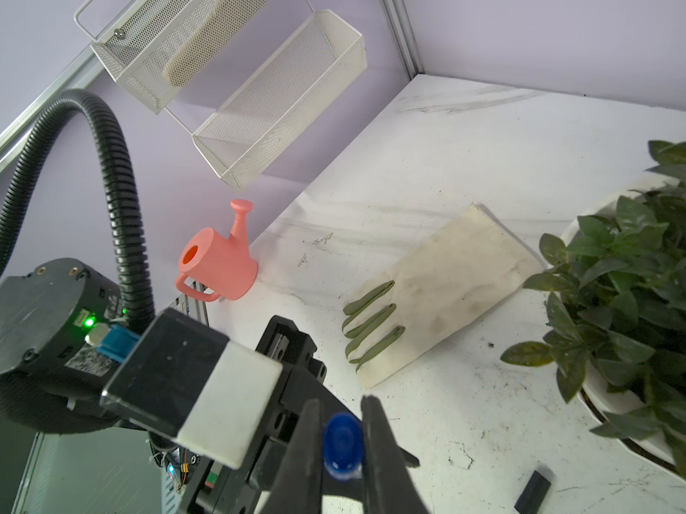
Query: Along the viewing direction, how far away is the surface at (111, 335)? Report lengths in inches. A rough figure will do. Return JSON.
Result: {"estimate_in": 4}
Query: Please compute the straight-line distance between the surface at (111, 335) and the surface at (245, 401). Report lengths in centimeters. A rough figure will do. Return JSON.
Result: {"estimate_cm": 5}
